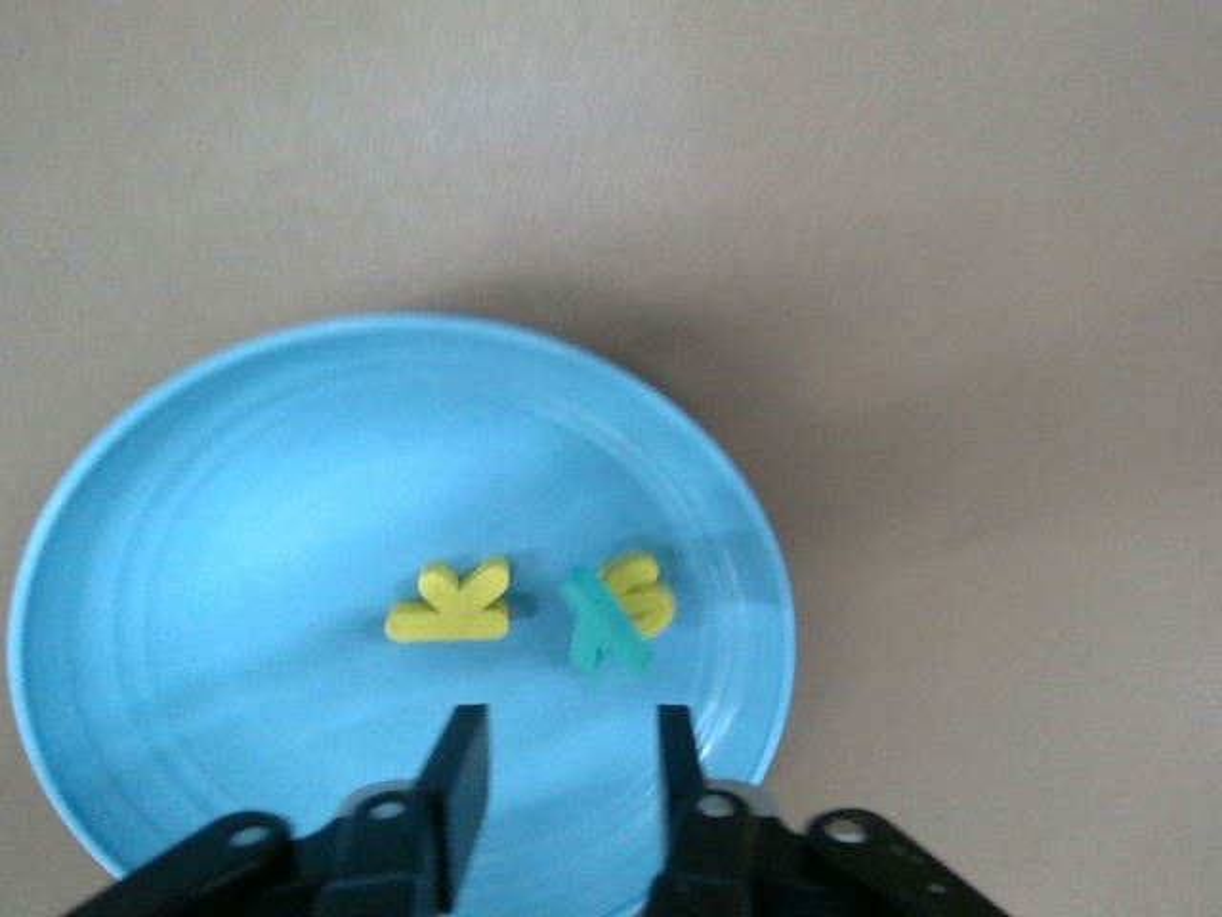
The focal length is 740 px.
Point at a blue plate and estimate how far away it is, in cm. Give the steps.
Position in the image: (205, 669)
Edge pixels: (24, 563), (793, 656)
Apparent size = sqrt((793 - 24)**2 + (656 - 563)**2) = 775 px
Physical size ~ 19.0 cm
Depth = focal length * physical size / apparent size = 740 * 19.0 / 775 = 18.1 cm
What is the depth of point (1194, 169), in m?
0.203
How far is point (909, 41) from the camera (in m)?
0.184
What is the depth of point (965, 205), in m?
0.198
